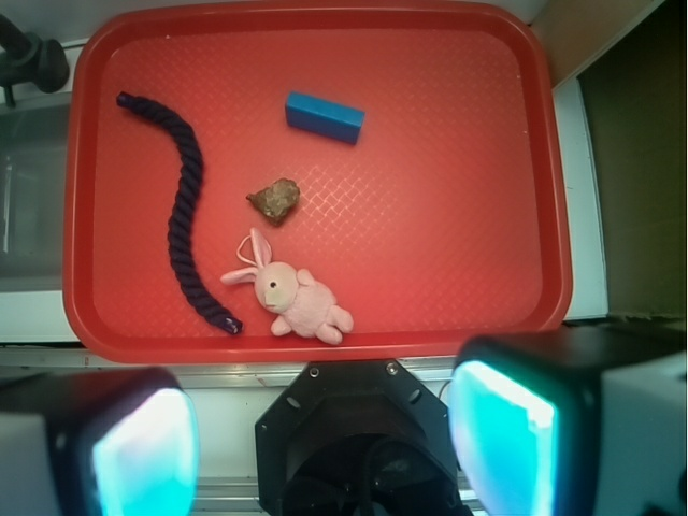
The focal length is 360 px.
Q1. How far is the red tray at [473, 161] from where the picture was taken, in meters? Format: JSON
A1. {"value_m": 0.299}

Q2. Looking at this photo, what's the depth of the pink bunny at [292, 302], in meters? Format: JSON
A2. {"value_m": 0.261}

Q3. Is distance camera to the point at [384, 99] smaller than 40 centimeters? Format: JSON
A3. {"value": true}

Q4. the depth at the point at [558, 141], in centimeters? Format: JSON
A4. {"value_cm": 28.8}

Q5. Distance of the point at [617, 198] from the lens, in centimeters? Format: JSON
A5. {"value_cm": 28.7}

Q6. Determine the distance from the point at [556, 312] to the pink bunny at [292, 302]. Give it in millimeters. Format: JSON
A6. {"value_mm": 214}

